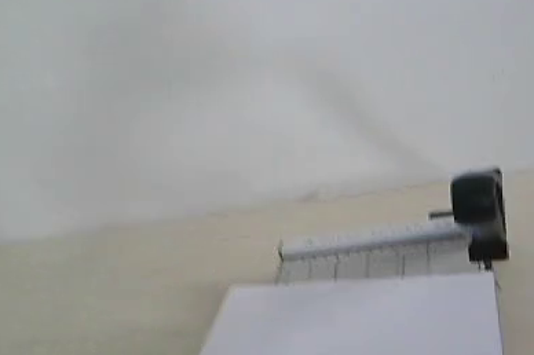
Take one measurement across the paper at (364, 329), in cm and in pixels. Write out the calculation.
Actual span ≈ 22.8 cm
Edges: (208, 339), (497, 322)
Apparent span = √((497 - 208)² + (339 - 322)²) = 289 px
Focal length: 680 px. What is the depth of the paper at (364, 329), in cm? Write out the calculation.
Distance = focal length × actual span / apparent span = 680 × 22.8 / 289 = 53.6 cm
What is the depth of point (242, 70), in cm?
68.6
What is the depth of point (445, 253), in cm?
55.4
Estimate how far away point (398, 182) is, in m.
0.736
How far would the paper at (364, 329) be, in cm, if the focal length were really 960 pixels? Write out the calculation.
Distance = focal length × actual span / apparent span = 960 × 22.8 / 289 = 75.7 cm
